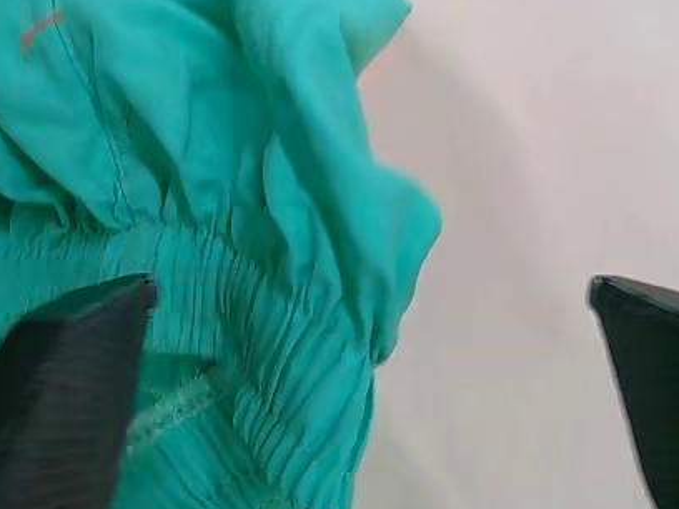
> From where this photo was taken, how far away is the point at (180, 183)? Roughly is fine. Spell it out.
One hundred thirty millimetres.
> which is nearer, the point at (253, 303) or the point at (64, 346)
The point at (64, 346).
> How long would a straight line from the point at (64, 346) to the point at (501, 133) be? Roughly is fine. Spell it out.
One hundred fifty-seven millimetres.
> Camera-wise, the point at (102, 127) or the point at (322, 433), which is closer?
The point at (322, 433).
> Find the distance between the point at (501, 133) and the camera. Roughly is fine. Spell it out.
One hundred ninety-nine millimetres.
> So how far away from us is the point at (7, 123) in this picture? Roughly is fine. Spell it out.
One hundred twenty-seven millimetres.
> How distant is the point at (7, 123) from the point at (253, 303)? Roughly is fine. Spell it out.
Sixty-one millimetres.
